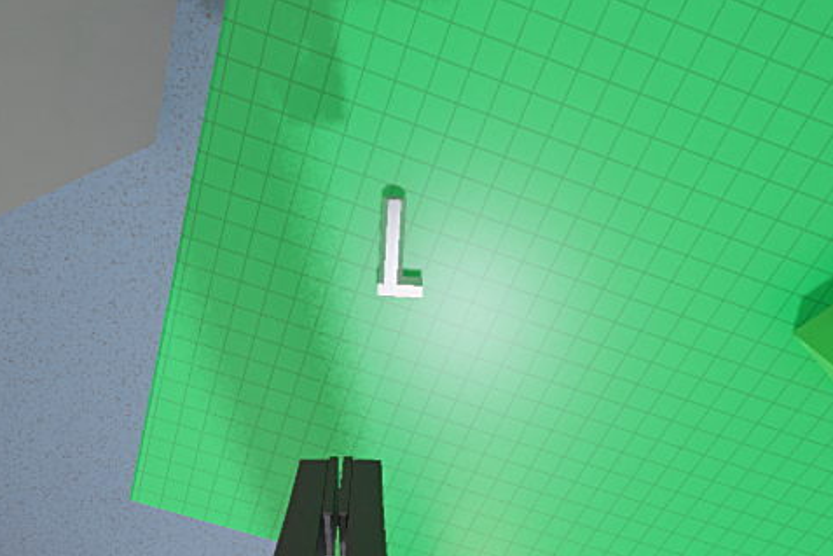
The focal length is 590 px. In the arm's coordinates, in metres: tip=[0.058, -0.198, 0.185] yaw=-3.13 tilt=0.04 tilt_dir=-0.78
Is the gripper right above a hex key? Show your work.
Hex key: at (395, 252)
Spot straight below the gripper: (372, 270)
Gap right in the picture ≈ 0.010 m
Gap up in the picture ≈ 0.011 m
Picture right, in the arm's axes = (cos(yaw), sin(yaw)) = (cos(-3.13), sin(-3.13)) = (-1.000, -0.012)
Picture up, in the arm's axes = (-sin(yaw), cos(yaw)) = (0.012, -1.000)
Move = gap right × picture right + gap up × picture up = 0.010 × (-1.000, -0.012) + 0.011 × (0.012, -1.000) = (-0.010, -0.011) m
Target = tip + move = (0.058, -0.198) + (-0.010, -0.011) = (0.048, -0.209) m
Distance to move = √((-0.010)² + (-0.011)²) = 0.015 m
Lined up (within 0.02 m)? 0.015 < 0.02, so yes
